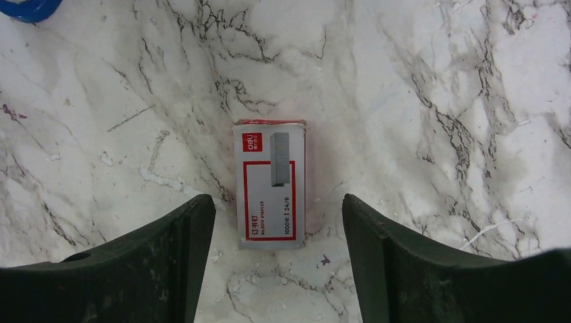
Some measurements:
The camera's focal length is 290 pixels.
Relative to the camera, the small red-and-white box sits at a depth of 6 inches.
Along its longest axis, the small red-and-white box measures 3 inches.
